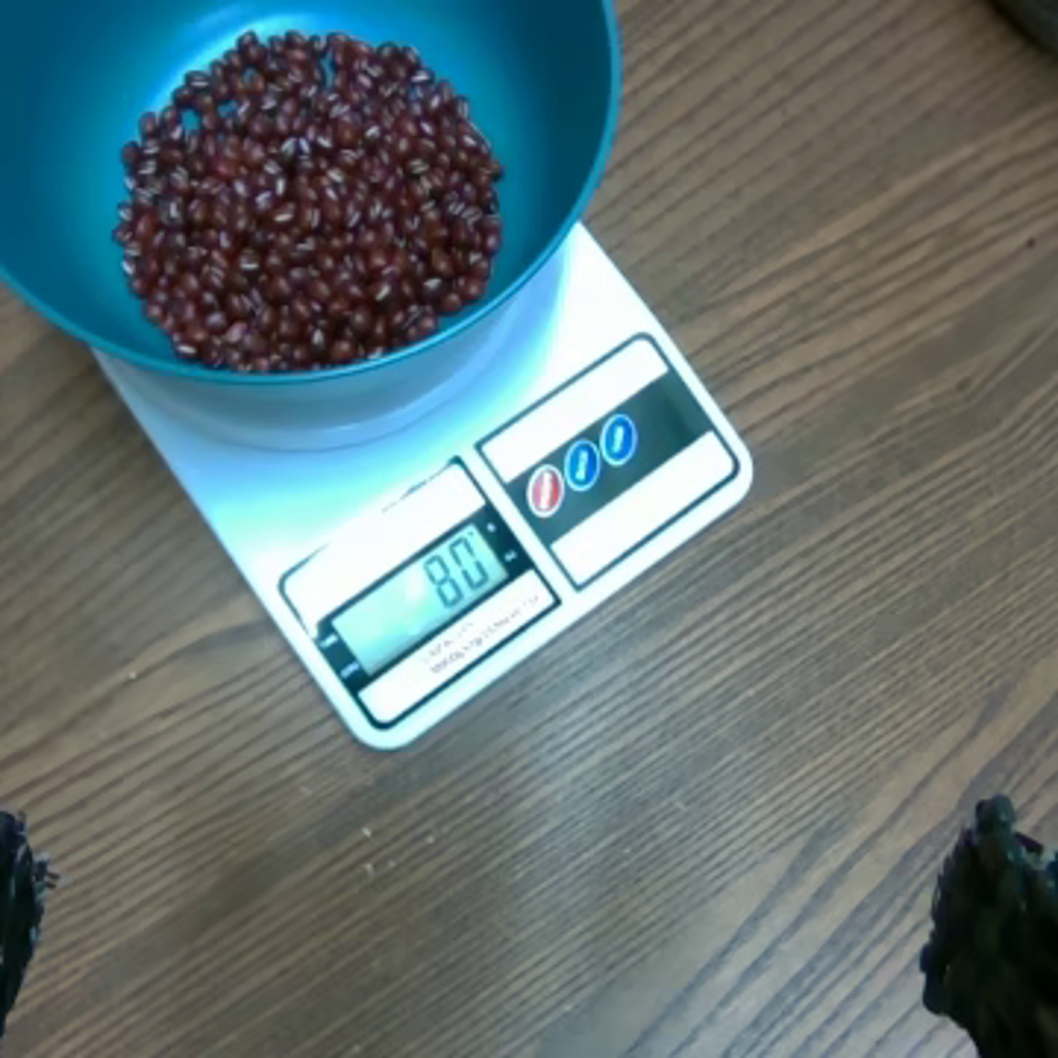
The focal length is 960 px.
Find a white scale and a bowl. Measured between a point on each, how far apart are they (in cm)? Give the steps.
White scale: pixel (436, 518), depth ≈ 29.4 cm
Bowl: pixel (45, 72), depth ≈ 26.2 cm
Offset across the image ≈ 16.3 cm
Depth offset = 29.4 − 26.2 = 3.2 cm
Total distance = √(offset across the image² + depth offset²) = √(16.3² + 3.2²) = 16.6 cm
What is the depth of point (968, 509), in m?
0.326
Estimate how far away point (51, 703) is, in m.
0.297
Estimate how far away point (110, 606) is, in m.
0.304
